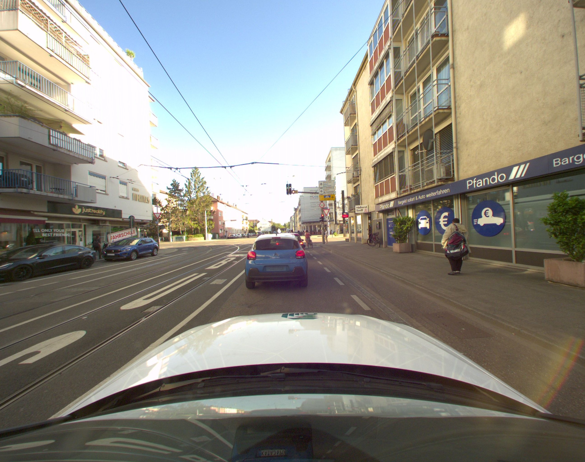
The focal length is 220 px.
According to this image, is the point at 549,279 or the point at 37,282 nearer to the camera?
the point at 549,279

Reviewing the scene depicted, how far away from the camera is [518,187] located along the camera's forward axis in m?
7.73

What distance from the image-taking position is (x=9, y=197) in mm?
11795

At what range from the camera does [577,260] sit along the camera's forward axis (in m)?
4.53

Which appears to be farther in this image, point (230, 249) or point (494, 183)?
point (230, 249)

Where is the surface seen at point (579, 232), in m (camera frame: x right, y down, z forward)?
(5.88, 0.06, 4.55)

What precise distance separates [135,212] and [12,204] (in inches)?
383

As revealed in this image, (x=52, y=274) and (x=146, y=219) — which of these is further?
(x=146, y=219)

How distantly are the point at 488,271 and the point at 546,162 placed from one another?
2935 millimetres

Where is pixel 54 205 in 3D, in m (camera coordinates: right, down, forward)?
(-15.52, -1.55, 14.03)

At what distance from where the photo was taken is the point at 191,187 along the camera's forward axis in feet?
188

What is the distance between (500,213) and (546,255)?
1.66 metres

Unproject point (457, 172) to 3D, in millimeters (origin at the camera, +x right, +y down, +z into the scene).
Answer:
(6078, -2123, 8257)

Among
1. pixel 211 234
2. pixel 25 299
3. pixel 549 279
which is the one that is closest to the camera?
pixel 549 279

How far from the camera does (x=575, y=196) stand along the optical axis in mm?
4984

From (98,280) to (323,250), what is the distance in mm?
13161

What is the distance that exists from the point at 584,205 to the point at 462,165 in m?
4.18

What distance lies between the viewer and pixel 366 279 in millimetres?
6682

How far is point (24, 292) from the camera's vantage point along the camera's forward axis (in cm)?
671

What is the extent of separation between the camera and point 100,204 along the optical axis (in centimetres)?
1756

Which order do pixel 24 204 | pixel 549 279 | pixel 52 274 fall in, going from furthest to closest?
pixel 24 204, pixel 52 274, pixel 549 279

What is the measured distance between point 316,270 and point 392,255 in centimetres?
425

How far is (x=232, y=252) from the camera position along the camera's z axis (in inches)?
679
